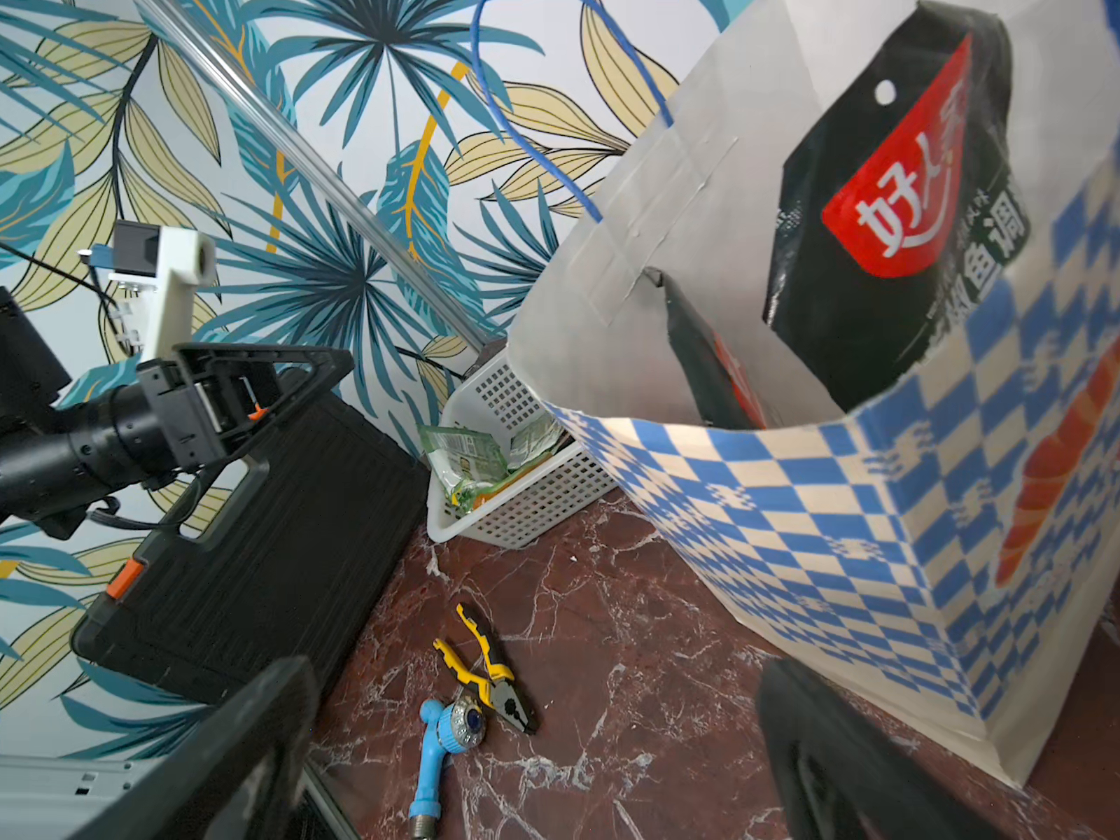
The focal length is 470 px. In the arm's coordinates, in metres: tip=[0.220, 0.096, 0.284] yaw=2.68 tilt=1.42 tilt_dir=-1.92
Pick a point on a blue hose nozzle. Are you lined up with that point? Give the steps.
Blue hose nozzle: at (446, 743)
Going straight down, the gripper lands: below the image
Gap right in the image ~ -0.300 m
Gap up in the image ~ 0.127 m
Image right, in the arm's axes = (cos(yaw), sin(yaw)) = (cos(2.68), sin(2.68)) = (-0.895, 0.445)
Image up, in the arm's axes = (-sin(yaw), cos(yaw)) = (-0.445, -0.895)
Move = gap right * image right + gap up * image up = -0.300 * (-0.895, 0.445) + 0.127 * (-0.445, -0.895) = (0.212, -0.247) m
Goal = tip + move = (0.220, 0.096) + (0.212, -0.247) = (0.432, -0.151) m
Distance to move = sqrt(0.212**2 + (-0.247)**2) = 0.326 m
Lined up (within 0.02 m)? 0.326 >= 0.02, so no
